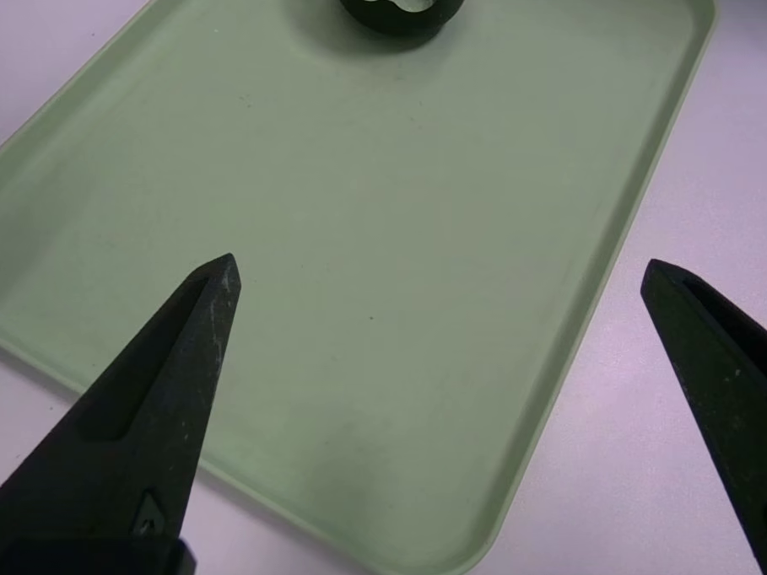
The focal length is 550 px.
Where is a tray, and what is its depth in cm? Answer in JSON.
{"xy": [380, 239], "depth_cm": 25.8}
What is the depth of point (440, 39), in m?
0.305
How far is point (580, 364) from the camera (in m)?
0.251
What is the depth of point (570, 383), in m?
0.247
